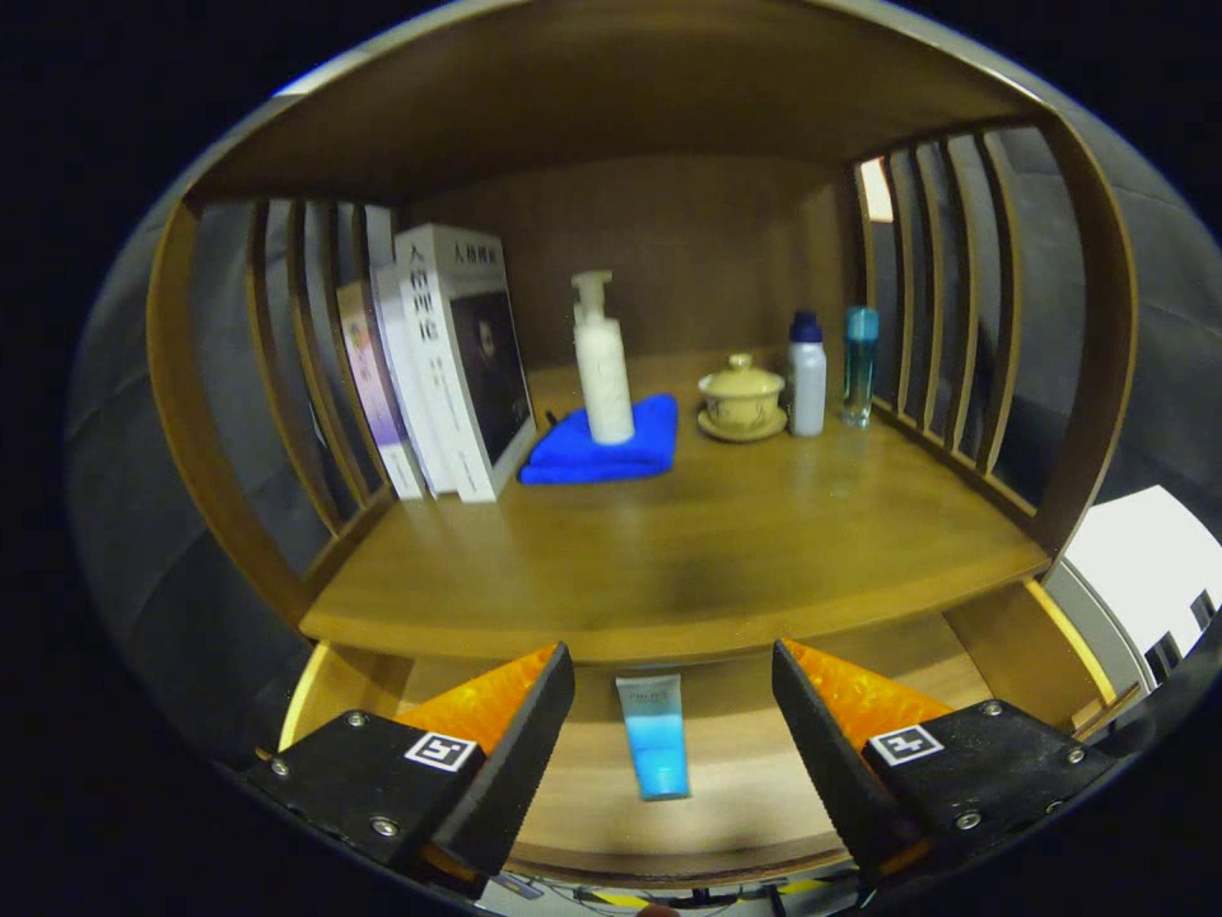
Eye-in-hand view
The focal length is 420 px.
Edge to edge, the lidded yellow cup located at column 741, row 398 spans 2.9 inches.
Comparing the pulled-open drawer located at column 731, row 777 with the teal bottle located at column 859, row 363, the nearer to the camera is the pulled-open drawer.
Of the folded blue cloth located at column 607, row 464 and the countertop located at column 680, row 561, the more distant from the viewpoint is the folded blue cloth.
The folded blue cloth located at column 607, row 464 lies at a distance from the white pump bottle located at column 601, row 363 of about 4.1 inches.
